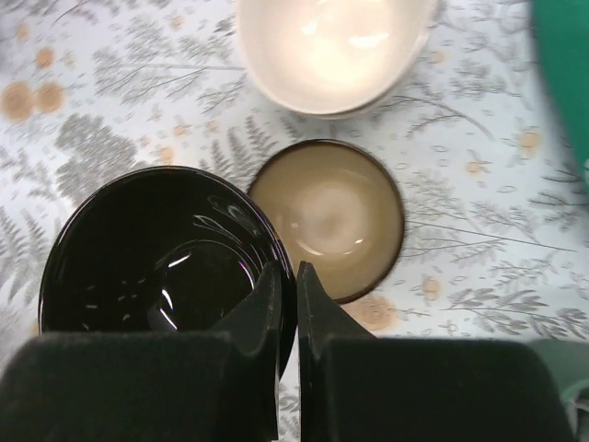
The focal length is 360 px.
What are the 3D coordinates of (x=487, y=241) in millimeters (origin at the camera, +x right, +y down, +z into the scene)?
(146, 13, 273)

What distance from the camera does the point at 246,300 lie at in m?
0.102

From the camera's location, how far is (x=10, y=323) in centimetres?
37.7

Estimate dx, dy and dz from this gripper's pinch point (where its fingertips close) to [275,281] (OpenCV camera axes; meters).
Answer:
(-0.005, -0.001, -0.031)

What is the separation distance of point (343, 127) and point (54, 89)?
0.286 metres

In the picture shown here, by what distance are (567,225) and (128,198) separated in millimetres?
292

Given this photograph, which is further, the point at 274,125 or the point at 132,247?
the point at 274,125

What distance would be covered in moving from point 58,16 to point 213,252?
326 millimetres

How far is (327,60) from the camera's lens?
25.9 cm

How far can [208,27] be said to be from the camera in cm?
31.3

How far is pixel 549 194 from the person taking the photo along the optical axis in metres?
0.263

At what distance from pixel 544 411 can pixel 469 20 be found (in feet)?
1.023

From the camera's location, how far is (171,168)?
0.152 meters

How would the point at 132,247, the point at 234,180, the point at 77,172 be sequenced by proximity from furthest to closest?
the point at 77,172
the point at 234,180
the point at 132,247

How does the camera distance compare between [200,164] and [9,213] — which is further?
[9,213]

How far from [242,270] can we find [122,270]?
2.31 inches

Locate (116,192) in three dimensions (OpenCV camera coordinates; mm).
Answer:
(-78, -14, 157)

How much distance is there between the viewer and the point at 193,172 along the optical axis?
0.151 meters

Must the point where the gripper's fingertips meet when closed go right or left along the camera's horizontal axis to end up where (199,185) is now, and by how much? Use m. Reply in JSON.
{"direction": "left", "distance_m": 0.041}

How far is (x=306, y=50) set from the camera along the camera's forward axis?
0.843ft

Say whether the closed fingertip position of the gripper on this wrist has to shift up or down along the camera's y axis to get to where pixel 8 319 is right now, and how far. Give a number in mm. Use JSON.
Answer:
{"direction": "down", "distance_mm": 81}

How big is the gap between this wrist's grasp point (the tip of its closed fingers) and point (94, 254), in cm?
9.3

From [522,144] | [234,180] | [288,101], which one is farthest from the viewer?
[234,180]

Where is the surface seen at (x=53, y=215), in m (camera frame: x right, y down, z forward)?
(-0.241, -0.009, 0.358)

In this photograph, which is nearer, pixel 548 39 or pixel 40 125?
pixel 548 39

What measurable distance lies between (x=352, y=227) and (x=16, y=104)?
14.09 inches

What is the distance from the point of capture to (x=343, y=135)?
29.3 centimetres
